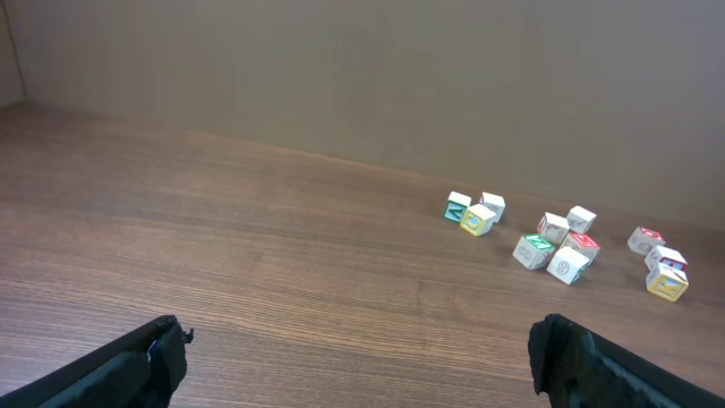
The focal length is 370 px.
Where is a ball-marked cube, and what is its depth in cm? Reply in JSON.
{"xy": [477, 222], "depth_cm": 48.7}
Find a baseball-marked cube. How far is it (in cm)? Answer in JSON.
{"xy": [568, 265], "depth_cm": 42.9}
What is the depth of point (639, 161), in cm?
61.7
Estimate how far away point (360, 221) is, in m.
0.47
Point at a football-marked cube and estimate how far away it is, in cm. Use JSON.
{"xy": [646, 238], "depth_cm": 52.5}
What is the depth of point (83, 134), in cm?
52.9
